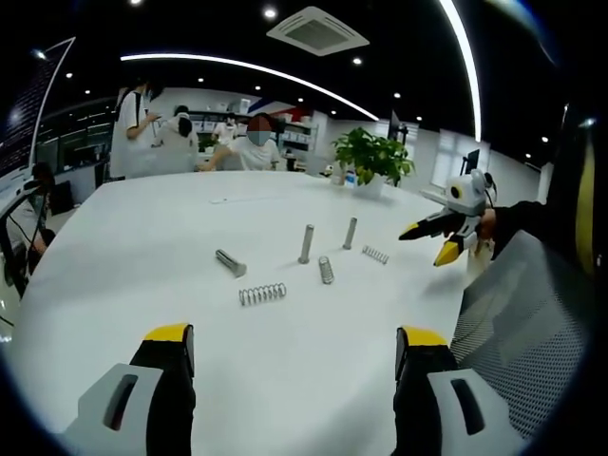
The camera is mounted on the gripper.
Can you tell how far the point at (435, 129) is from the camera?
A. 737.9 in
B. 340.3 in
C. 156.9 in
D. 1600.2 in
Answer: C.
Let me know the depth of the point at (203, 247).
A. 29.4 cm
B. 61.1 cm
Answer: A.
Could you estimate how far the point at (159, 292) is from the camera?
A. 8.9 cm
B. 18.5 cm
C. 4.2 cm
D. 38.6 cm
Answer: B.
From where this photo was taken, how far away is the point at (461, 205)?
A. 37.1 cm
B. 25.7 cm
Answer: B.
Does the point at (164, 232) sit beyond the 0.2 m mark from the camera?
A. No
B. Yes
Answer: B.
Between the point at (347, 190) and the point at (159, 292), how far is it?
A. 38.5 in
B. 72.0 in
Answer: A.
